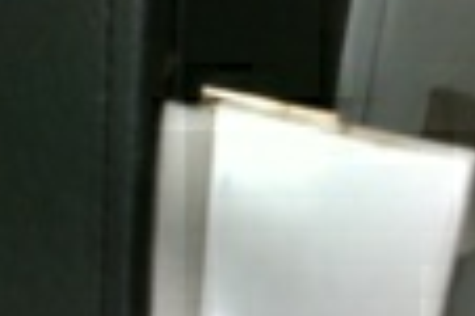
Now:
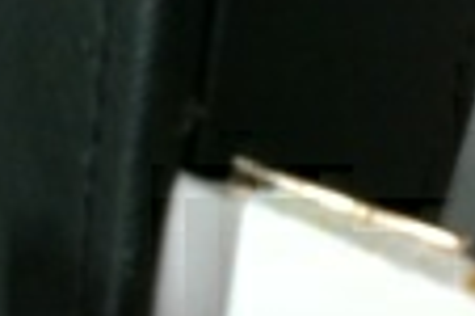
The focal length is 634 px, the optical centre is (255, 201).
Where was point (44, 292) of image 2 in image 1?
[70, 198]
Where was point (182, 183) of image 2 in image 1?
[168, 108]
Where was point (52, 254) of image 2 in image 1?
[76, 169]
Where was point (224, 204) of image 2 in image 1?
[199, 116]
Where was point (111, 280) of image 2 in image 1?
[128, 175]
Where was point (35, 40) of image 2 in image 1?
[48, 23]
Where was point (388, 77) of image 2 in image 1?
[285, 29]
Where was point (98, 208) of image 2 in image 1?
[114, 130]
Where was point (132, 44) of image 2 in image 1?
[130, 21]
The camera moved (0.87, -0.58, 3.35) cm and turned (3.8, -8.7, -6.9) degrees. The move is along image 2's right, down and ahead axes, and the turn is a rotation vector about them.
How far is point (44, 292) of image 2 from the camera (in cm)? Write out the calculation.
Match in image 1: (70, 198)
Lens distortion: small
Without the rotation = (70, 198) rotated by (-3.8, 8.7, 6.9) degrees = (170, 224)
Shift in x = 170 - 44 = 126 px
Pixels from centre = 170 - 255 = -85 px
Depth = (focal length × move right - pixels from centre × move ahead) / shift = (634 × 0.87 - (-85) × 3.35) / 126 = (551.58 - (-284.75)) / 126 = 836.33 / 126 = 6.6 cm
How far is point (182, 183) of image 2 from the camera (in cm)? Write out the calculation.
Match in image 1: (168, 108)
Lens distortion: small
Without the rotation = (168, 108) rotated by (-3.8, 8.7, 6.9) degrees = (274, 147)
Shift in x = 274 - 182 = 92 px
Pixels from centre = 274 - 255 = 19 px
Depth = (focal length × move right - pixels from centre × move ahead) / shift = (634 × 0.87 - 19 × 3.35) / 92 = (551.58 - 63.65) / 92 = 487.93 / 92 = 5.3 cm
